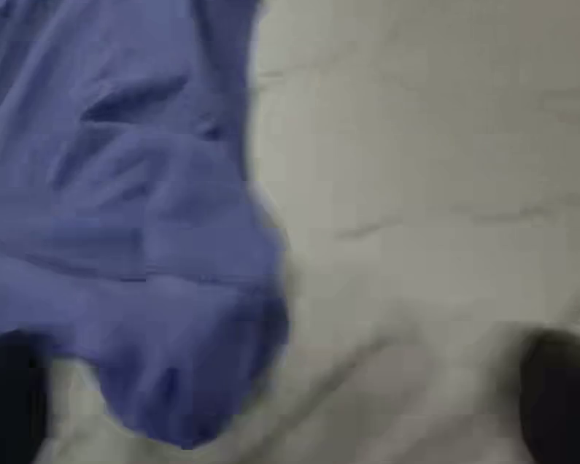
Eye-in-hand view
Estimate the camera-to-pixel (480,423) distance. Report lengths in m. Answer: 0.143 metres
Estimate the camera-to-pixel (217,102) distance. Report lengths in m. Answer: 0.176 metres
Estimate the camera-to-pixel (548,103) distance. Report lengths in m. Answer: 0.183 metres
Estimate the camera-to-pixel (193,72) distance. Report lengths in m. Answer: 0.178 metres
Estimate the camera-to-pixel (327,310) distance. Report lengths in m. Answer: 0.159 metres
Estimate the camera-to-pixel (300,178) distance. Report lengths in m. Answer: 0.176 metres
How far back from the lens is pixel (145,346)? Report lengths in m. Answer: 0.139 metres
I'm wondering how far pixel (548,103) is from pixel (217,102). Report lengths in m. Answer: 0.169 metres
